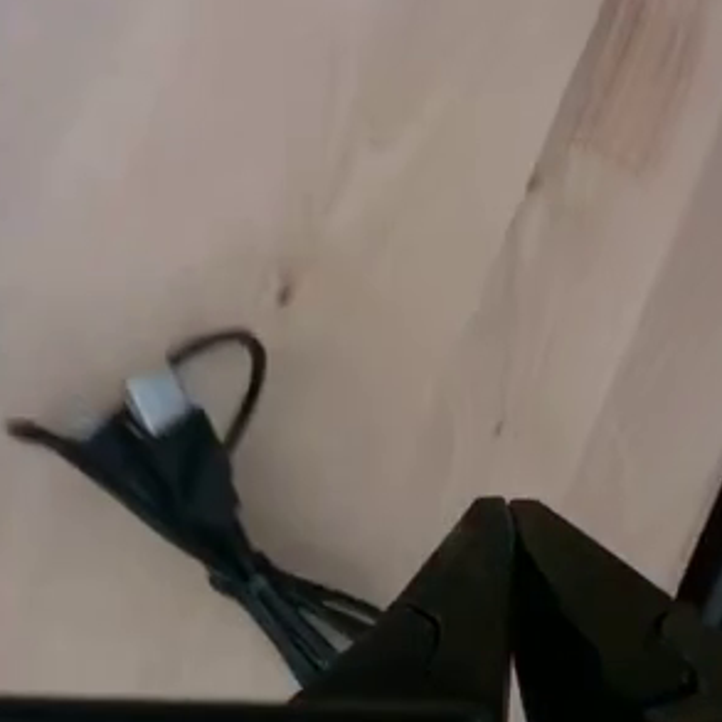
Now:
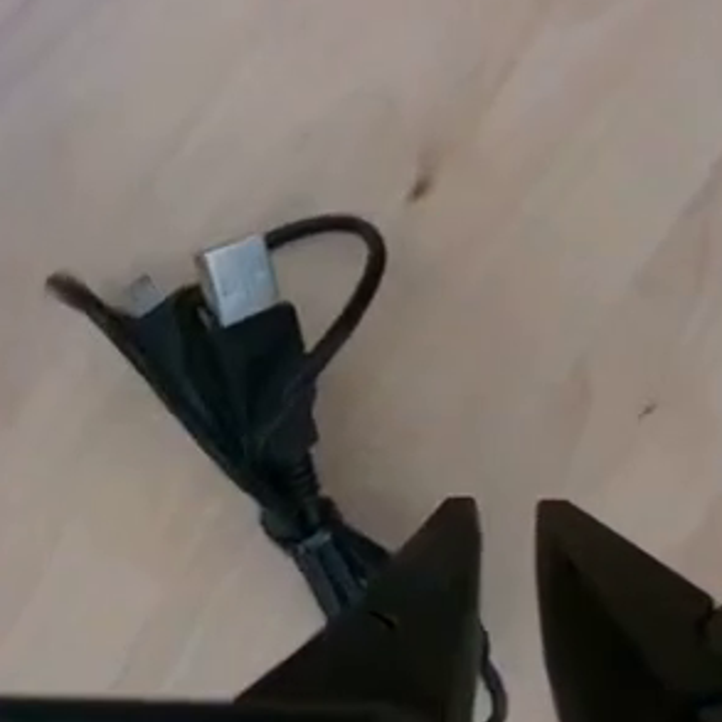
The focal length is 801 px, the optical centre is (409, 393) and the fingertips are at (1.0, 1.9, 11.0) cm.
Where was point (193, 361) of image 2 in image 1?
[133, 464]
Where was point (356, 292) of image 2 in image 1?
[248, 385]
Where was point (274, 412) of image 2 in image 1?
[203, 491]
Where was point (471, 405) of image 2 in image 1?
[359, 453]
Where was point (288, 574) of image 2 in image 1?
[241, 617]
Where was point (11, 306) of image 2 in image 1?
out of view
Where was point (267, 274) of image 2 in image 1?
[177, 386]
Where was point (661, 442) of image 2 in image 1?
[515, 450]
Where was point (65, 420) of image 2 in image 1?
[32, 536]
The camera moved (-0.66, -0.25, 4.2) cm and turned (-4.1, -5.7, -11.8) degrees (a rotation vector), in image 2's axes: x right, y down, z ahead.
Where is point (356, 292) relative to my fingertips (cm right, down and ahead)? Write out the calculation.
Same point in image 1: (248, 385)
Lens distortion: small, but there's too little parallax to triangulate reliably
Depth by eye ≈ 15.7 cm
Right of the camera = (x − centre x) × depth / focal length = (356 − 409) × 15.7 / 801 = -1.0 cm
Down from the camera = (y − centre y) × depth / focal length = (292 − 393) × 15.7 / 801 = -2.0 cm
Offset = (right, down, depth) − fingertips = (-1.0, -2.0, 15.7) − (1.0, 1.9, 11.0) = (-2.0, -3.9, 4.7) cm
Between the fingers? no
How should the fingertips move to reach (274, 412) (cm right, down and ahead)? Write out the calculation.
Same point in image 1: (203, 491)
Lens distortion: small
With the camera's turn undone = (203, 491) rotated by (4.1, 5.7, 11.8) degrees = (277, 397)
Disparity in y = 397 − 412 = -15 px
Pixels from centre = 397 − 393 = 4 px
Depth = (focal length × move down − pixels from centre × move ahead) / disparity = (801 × (-0.25) − 4 × 4.2) / (-15) = (-200.25 − 16.8) / (-15) = -217.05 / (-15) = 14.5 cm
Right of the camera = (x − centre x) × depth / focal length = (274 − 409) × 14.5 / 801 = -2.4 cm
Down from the camera = (y − centre y) × depth / focal length = (412 − 393) × 14.5 / 801 = 0.3 cm
Offset = (right, down, depth) − fingertips = (-2.4, 0.3, 14.5) − (1.0, 1.9, 11.0) = (-3.4, -1.6, 3.5) cm
Between the fingers? no
